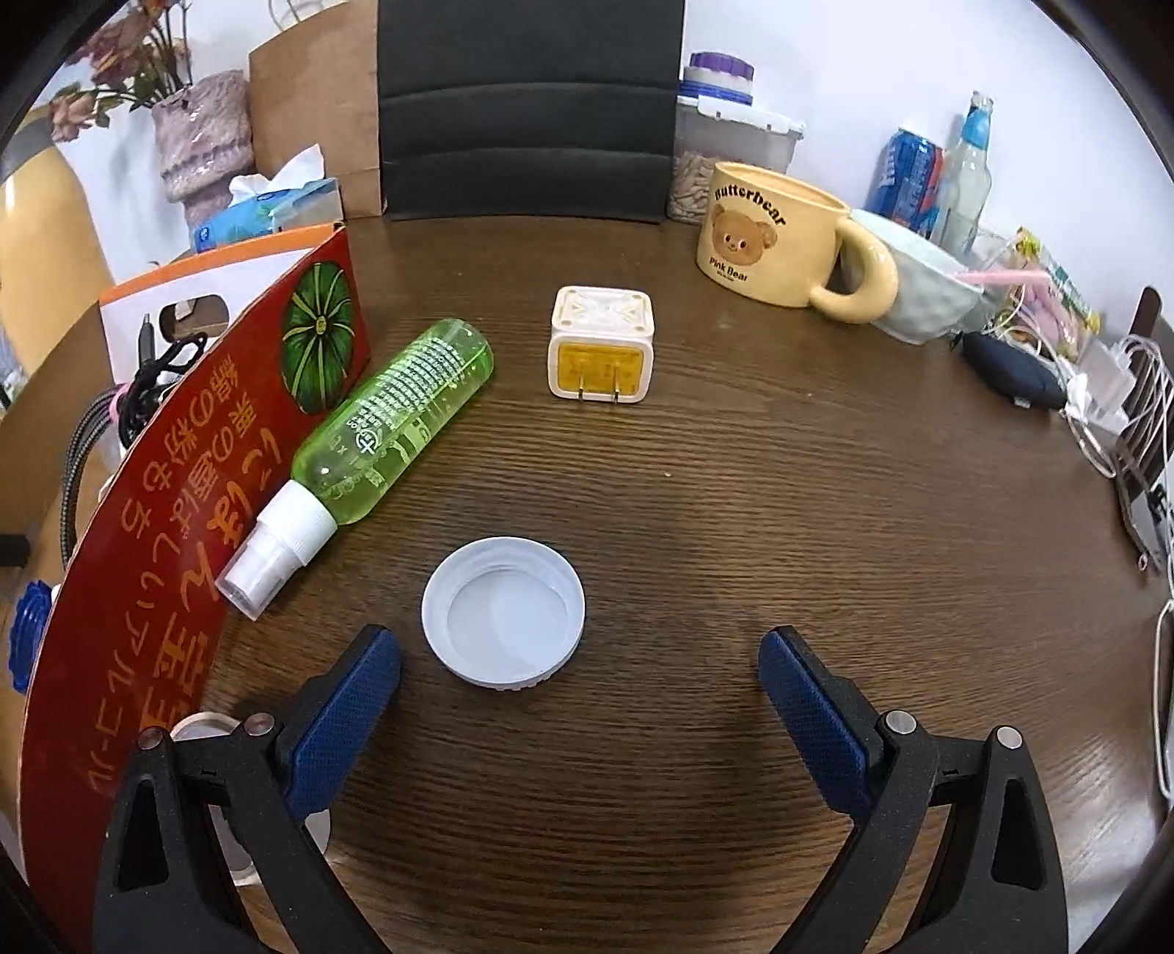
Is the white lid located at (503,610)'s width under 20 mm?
no
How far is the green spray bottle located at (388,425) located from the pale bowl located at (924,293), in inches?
Roughly 12.2 in.
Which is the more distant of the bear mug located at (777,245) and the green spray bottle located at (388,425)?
Farther: the bear mug
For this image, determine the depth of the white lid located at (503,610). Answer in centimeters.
The depth is 11.8 cm.
